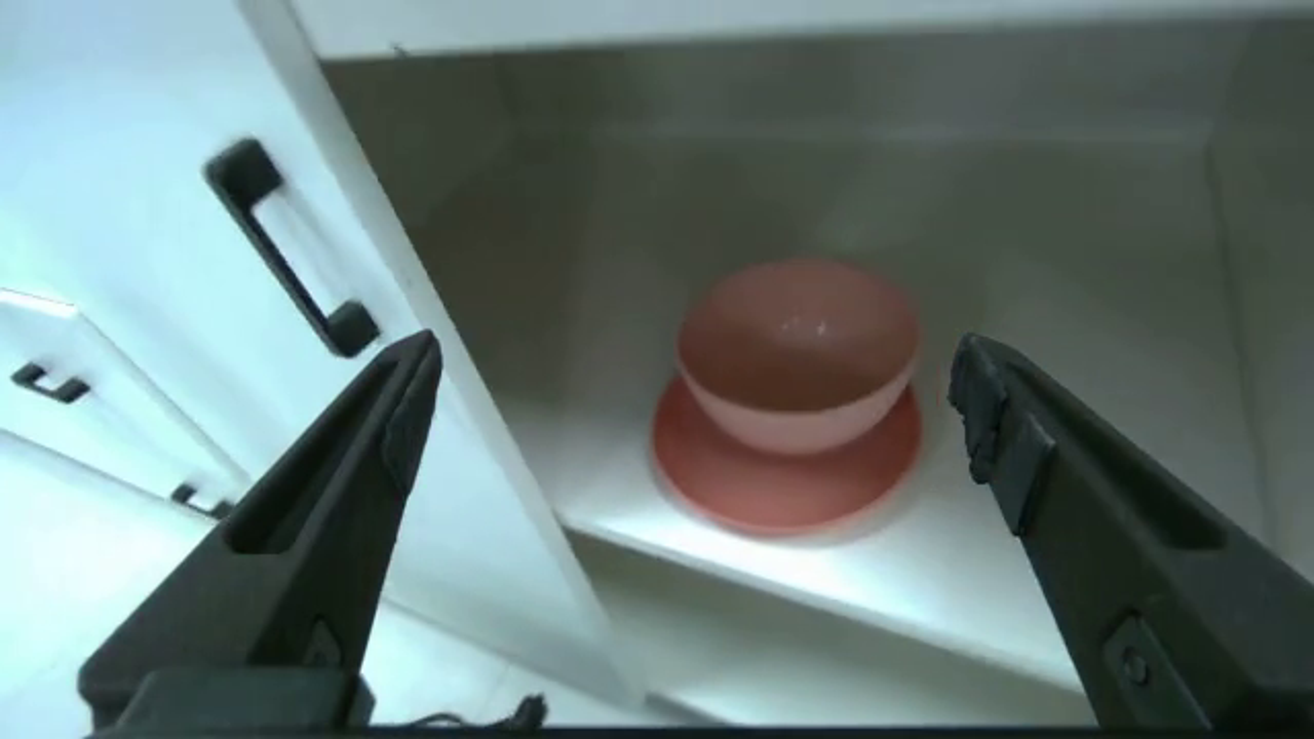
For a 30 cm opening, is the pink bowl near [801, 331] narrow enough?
yes
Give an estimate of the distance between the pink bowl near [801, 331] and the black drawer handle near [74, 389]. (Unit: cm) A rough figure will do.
67
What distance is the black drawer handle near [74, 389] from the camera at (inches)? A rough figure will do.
24
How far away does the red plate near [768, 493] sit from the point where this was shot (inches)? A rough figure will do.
15
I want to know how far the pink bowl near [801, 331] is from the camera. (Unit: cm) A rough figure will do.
43
